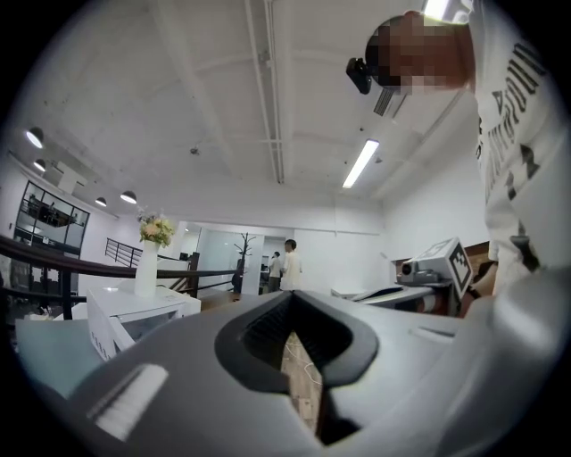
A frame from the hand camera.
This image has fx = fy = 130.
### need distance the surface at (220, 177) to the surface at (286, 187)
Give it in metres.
It's about 1.944 metres.

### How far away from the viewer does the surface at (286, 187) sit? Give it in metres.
Close to 3.516 metres.

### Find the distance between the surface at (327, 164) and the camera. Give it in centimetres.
283.1 centimetres.

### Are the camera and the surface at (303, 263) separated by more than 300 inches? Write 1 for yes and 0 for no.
0

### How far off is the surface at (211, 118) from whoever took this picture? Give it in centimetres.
That's 178.7 centimetres.

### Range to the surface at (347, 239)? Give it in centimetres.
Roughly 325.3 centimetres.

